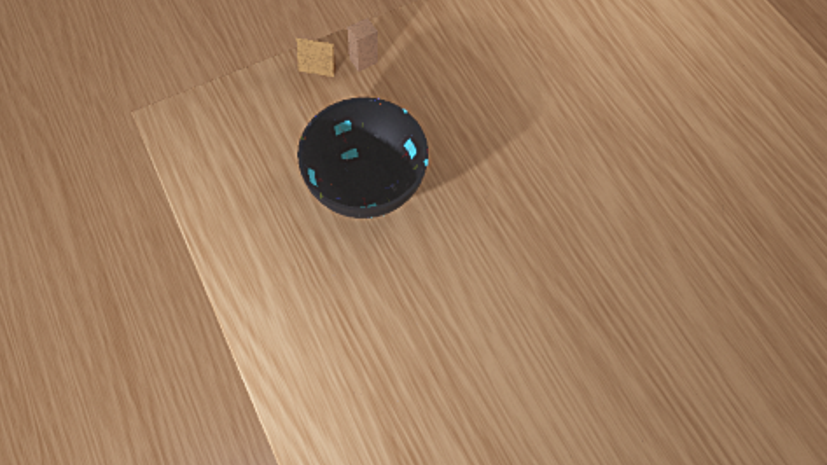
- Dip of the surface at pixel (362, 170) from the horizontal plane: 1°
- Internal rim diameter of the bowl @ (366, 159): 15 centimeters
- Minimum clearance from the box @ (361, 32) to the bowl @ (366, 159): 10 centimeters
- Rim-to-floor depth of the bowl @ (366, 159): 8 centimeters
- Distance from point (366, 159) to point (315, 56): 17 centimeters
